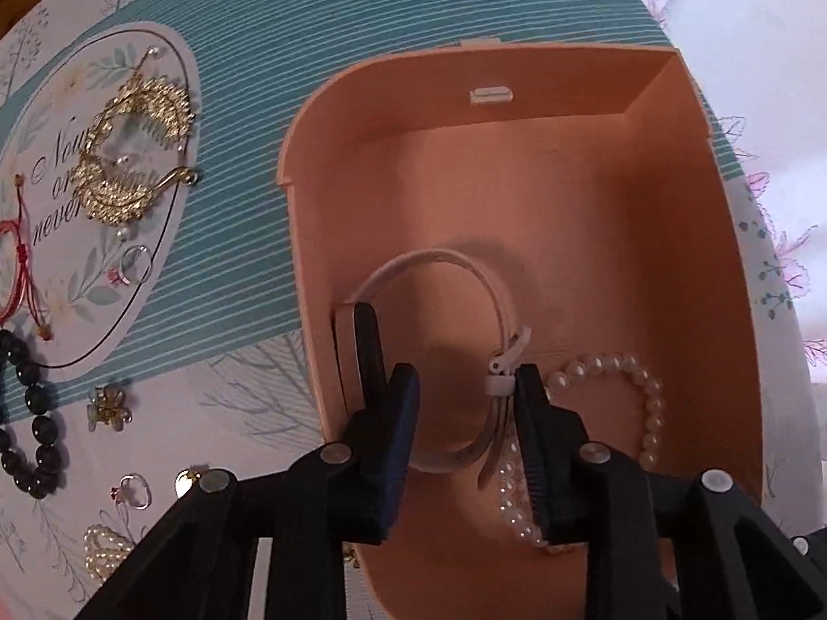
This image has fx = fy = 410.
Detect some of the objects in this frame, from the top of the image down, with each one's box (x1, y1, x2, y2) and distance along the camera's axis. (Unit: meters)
silver ring: [117, 244, 153, 286]; 0.133 m
white pearl bracelet: [498, 353, 664, 554]; 0.129 m

